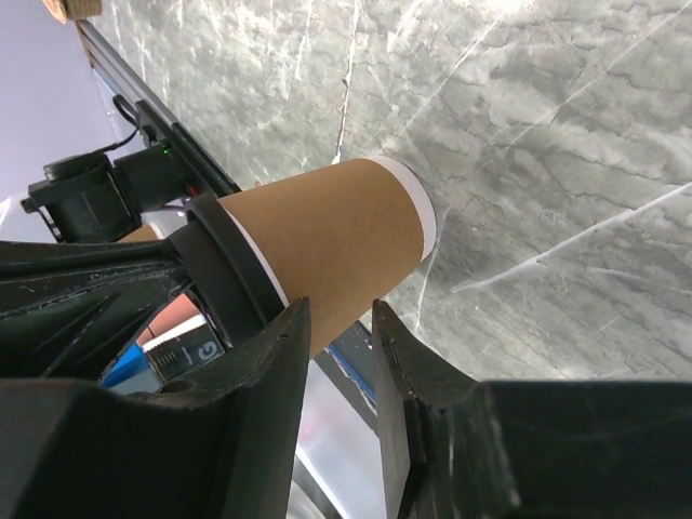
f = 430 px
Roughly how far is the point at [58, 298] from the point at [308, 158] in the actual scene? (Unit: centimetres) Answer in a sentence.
A straight line from the point at [58, 298] to the point at [308, 158] would be 16.3 cm long.
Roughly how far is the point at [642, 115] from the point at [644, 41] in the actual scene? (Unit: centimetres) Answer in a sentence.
A straight line from the point at [642, 115] to the point at [644, 41] would be 1.9 cm long.
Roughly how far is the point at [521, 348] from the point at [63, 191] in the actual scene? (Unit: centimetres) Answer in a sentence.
A straight line from the point at [521, 348] to the point at [63, 191] would be 40.6 cm long.
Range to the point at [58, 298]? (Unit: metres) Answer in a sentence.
Measured from the camera, the point at [58, 298] is 0.152 m away.
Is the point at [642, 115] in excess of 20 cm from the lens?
no
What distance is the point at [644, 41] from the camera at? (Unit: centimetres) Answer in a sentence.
Measured from the camera, the point at [644, 41] is 11.1 cm away.
